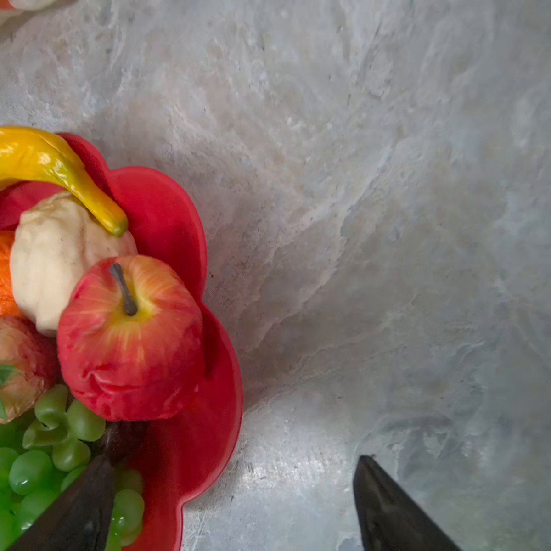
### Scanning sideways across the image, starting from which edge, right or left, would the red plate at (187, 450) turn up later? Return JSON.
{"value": "right"}

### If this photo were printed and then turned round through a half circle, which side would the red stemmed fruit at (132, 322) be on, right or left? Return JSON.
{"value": "right"}

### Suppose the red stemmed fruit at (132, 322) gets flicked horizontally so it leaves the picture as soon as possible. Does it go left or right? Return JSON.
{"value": "left"}

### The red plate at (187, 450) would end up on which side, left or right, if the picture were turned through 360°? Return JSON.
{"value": "left"}

